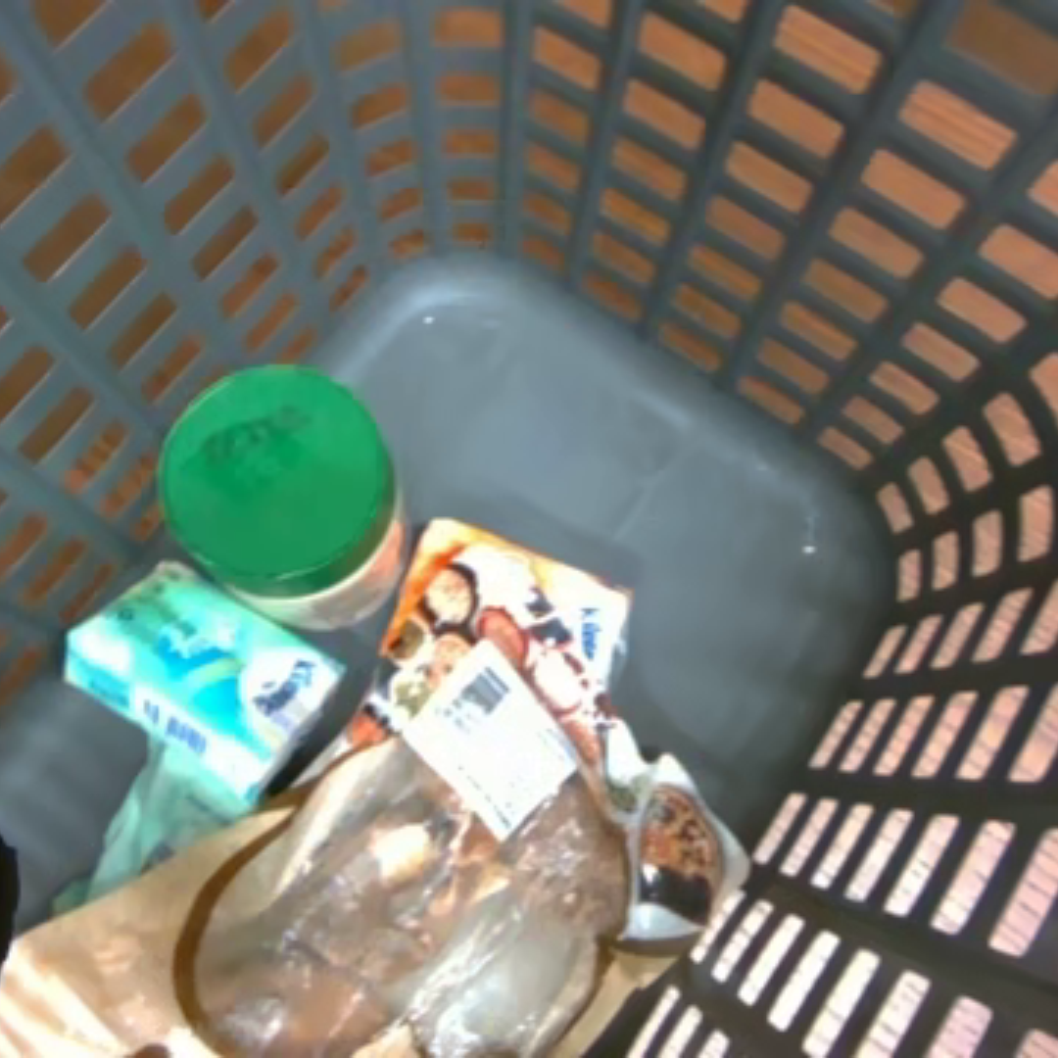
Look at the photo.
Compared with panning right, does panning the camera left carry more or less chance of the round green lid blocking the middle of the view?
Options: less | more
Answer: more
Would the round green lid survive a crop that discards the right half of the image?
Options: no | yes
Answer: yes
